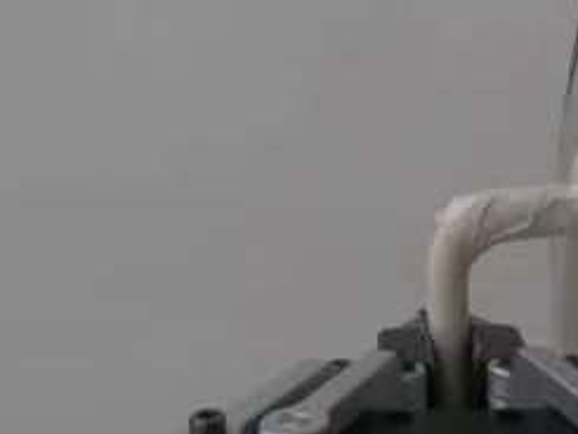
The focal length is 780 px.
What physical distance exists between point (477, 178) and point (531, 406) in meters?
0.376

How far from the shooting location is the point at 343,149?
553mm

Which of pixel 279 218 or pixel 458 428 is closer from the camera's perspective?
pixel 458 428

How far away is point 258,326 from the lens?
56.7 centimetres

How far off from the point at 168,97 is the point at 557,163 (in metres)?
0.280

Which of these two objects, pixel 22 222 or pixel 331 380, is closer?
pixel 331 380

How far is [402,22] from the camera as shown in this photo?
0.542m

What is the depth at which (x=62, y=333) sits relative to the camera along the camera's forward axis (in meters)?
0.581

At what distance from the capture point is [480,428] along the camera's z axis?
0.166 meters

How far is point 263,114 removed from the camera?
557mm

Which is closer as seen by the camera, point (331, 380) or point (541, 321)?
point (331, 380)

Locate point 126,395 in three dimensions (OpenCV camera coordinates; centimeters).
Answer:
(-11.2, 12.4, 58.1)

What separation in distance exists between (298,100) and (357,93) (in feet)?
0.139

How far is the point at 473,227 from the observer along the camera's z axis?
210 mm

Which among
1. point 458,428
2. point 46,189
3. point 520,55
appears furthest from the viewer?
point 46,189

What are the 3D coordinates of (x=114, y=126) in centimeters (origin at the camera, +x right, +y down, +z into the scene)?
(-12.1, -6.5, 56.6)

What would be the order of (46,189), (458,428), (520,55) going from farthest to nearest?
(46,189), (520,55), (458,428)

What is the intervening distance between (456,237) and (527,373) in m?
0.042

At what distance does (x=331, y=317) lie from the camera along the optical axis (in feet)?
1.839

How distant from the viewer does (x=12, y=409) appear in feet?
1.930

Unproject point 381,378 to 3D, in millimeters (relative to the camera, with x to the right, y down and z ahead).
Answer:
(22, 38, 187)

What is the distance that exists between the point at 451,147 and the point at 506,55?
0.252 feet

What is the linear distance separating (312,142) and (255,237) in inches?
3.07
